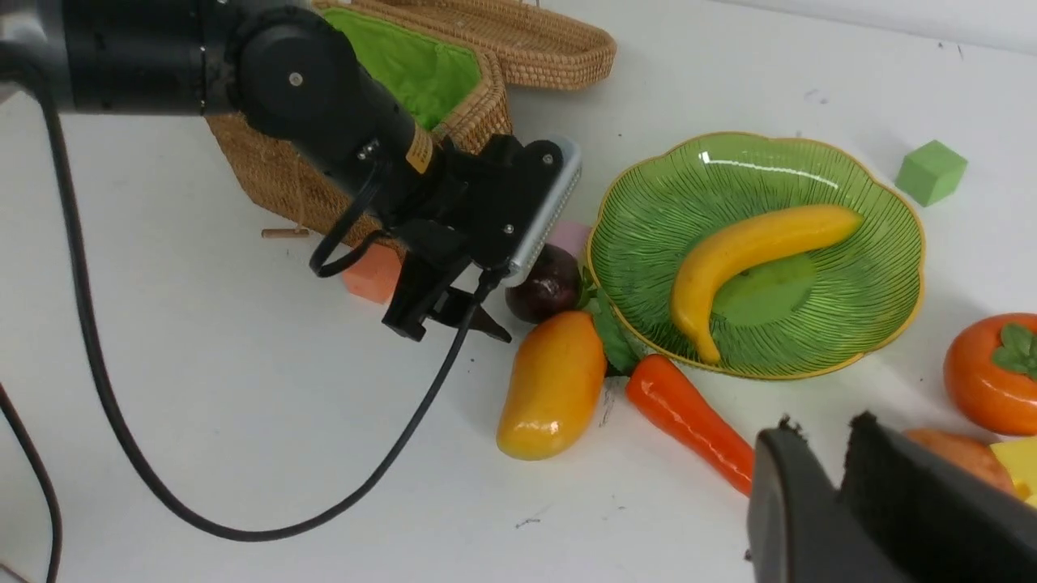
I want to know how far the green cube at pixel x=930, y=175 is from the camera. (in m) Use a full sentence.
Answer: The green cube at pixel x=930, y=175 lies at roughly 0.594 m from the camera.
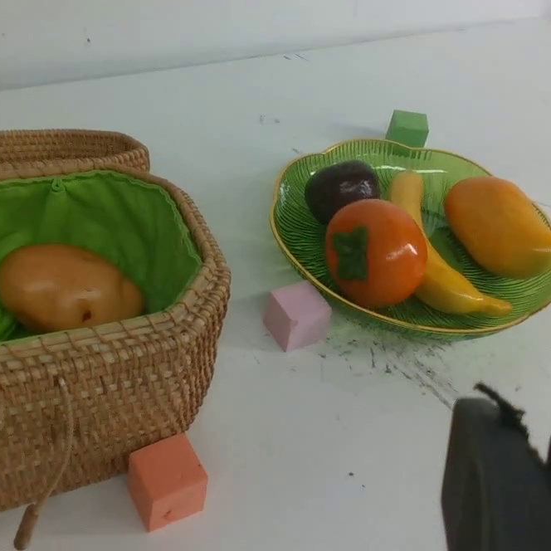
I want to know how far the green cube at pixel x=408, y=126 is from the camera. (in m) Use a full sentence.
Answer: The green cube at pixel x=408, y=126 lies at roughly 0.730 m from the camera.
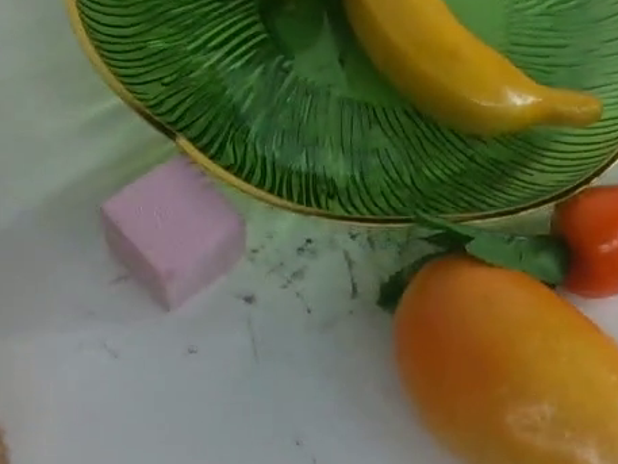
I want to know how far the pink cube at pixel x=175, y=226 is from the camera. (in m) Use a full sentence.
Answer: The pink cube at pixel x=175, y=226 lies at roughly 0.409 m from the camera.
